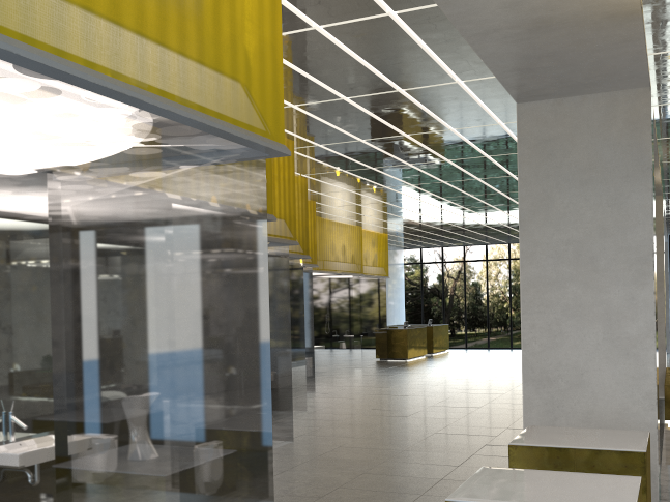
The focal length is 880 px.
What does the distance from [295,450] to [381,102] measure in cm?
633

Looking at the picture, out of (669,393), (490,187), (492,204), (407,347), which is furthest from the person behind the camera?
(407,347)

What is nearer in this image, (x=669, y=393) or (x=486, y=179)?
(x=669, y=393)

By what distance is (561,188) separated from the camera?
12.8 meters

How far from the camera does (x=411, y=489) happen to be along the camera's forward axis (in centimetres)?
1288

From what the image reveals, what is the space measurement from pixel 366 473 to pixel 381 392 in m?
13.1

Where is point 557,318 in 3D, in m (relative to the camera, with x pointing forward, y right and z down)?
(12.67, 2.92, 0.93)

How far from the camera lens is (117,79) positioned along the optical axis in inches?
192

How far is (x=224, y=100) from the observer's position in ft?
20.2

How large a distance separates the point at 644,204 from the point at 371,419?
9904mm

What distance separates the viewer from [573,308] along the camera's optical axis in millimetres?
12623

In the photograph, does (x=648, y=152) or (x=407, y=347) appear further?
(x=407, y=347)

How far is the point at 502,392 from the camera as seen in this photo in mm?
26954

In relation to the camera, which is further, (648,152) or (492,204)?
(492,204)

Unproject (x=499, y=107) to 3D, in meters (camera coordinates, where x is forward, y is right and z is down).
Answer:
(15.76, 2.65, -2.36)

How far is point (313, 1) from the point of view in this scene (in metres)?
9.79

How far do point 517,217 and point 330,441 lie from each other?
21.0 metres

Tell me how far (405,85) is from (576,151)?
265cm

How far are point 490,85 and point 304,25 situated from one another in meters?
4.45

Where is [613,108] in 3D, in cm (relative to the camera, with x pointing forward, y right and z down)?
(1261, 352, -182)

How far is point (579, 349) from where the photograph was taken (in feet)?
41.2

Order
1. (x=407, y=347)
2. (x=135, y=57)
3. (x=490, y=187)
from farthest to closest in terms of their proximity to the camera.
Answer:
(x=407, y=347) → (x=490, y=187) → (x=135, y=57)

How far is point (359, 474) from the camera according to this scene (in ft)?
45.7
